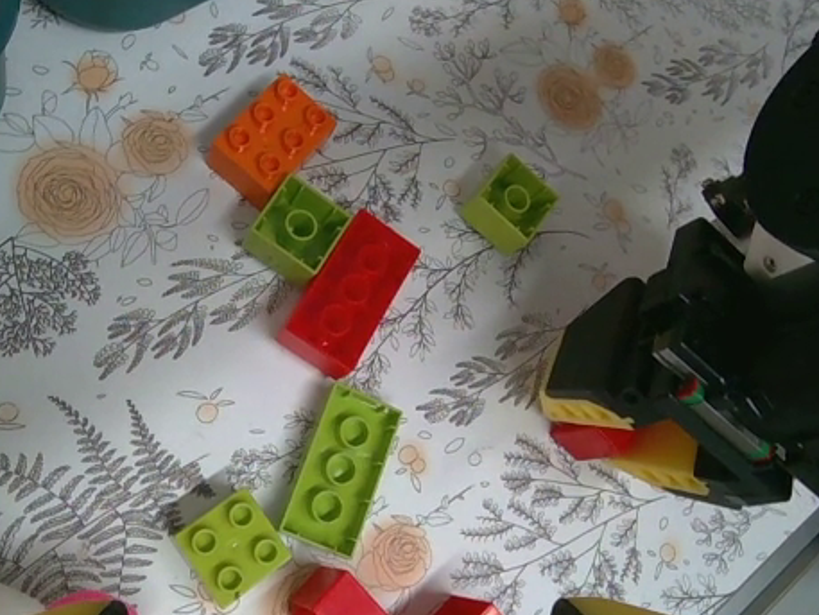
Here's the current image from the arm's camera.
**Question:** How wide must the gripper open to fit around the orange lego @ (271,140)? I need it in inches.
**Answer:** The orange lego @ (271,140): about 1.2 in.

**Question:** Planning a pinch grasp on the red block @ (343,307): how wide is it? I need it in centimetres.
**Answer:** About 3.1 cm, judging by the image.

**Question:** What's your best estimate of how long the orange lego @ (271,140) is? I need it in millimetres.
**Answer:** I'd say 51 mm.

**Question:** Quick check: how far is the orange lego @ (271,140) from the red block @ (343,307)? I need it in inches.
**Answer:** I get 3.0 in.

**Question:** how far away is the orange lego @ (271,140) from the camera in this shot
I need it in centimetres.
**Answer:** About 29.0 cm.

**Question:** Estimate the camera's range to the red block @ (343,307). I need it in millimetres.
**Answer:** Approximately 281 mm.

